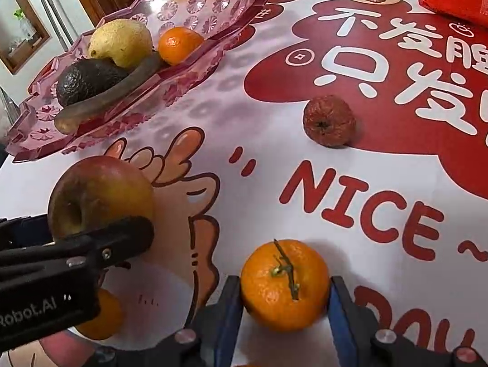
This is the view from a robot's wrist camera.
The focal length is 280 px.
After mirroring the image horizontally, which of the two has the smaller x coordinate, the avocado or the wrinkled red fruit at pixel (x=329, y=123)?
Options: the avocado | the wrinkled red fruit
the wrinkled red fruit
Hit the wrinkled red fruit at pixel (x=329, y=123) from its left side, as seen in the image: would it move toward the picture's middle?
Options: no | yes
no
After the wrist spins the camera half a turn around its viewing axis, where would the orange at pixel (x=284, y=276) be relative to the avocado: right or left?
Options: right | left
left
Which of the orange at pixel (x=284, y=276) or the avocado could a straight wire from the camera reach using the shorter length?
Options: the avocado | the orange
the orange
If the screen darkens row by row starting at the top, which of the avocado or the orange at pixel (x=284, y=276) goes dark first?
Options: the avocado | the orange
the avocado
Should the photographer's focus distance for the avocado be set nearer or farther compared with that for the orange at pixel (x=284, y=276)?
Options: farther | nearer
farther
